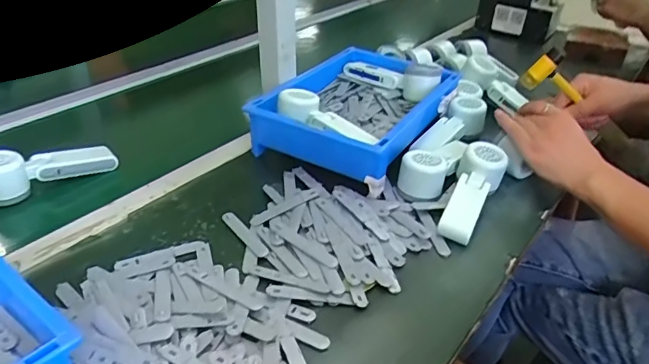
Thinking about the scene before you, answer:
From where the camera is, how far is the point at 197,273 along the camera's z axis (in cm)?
51.3

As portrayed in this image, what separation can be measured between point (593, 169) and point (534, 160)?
7.0 cm

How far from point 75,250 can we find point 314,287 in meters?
0.275

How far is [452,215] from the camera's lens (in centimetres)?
58.8

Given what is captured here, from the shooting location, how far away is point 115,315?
0.450m

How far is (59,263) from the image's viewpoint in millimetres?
535

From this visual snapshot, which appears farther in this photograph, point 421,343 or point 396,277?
point 396,277

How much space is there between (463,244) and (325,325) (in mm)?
198

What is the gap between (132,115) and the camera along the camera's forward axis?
1436 mm

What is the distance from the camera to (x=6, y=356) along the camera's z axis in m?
0.400

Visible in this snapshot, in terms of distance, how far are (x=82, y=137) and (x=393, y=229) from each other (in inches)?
42.08

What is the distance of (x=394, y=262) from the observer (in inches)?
21.39

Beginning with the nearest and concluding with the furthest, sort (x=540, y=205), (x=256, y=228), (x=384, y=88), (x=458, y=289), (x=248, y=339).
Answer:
(x=248, y=339) < (x=458, y=289) < (x=256, y=228) < (x=540, y=205) < (x=384, y=88)

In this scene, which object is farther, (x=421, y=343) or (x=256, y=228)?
(x=256, y=228)

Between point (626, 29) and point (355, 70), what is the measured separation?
698 mm

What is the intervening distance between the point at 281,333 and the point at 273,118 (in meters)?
0.306

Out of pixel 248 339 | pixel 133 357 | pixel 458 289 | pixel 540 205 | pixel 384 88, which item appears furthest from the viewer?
pixel 384 88

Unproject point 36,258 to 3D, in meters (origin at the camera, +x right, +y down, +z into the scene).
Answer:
(-0.319, 0.084, 0.544)

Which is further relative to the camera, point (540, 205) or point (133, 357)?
point (540, 205)

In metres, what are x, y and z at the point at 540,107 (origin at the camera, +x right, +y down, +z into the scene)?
(0.289, -0.099, 0.656)

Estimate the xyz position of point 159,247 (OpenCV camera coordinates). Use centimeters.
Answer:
(-18.8, 7.5, 56.1)

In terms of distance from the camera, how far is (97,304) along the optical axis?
47.0cm

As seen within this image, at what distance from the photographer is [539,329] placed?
2.565 feet
